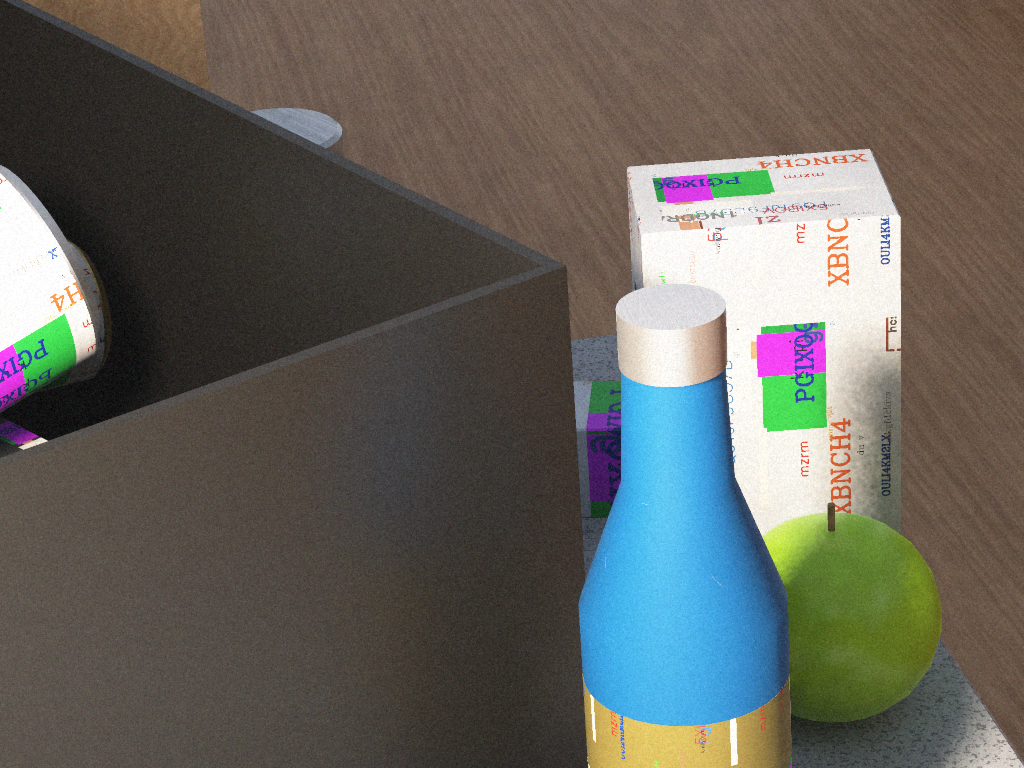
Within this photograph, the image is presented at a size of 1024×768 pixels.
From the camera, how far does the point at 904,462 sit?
97.79 inches

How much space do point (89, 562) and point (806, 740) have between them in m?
0.325

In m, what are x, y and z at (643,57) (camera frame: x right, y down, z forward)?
(0.167, -0.414, 3.493)

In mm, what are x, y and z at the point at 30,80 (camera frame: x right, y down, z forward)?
(-187, -118, 1068)

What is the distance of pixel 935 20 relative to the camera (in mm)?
3549

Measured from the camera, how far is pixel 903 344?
2701mm

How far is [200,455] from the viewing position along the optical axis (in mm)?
748

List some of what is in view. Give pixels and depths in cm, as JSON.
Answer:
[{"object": "bottle", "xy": [681, 564], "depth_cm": 76.0}]

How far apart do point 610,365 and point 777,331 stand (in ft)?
0.912

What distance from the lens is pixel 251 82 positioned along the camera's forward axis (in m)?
3.502

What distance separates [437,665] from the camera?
825 millimetres

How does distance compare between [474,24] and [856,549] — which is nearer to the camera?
[856,549]

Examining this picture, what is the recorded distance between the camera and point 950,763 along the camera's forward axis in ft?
3.112

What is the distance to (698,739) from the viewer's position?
775 millimetres

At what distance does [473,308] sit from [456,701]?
5.00 inches

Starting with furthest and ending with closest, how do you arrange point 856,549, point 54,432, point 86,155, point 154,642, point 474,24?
point 474,24, point 54,432, point 86,155, point 856,549, point 154,642

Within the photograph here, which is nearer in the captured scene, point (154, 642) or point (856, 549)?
point (154, 642)

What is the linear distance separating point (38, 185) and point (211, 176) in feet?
0.503
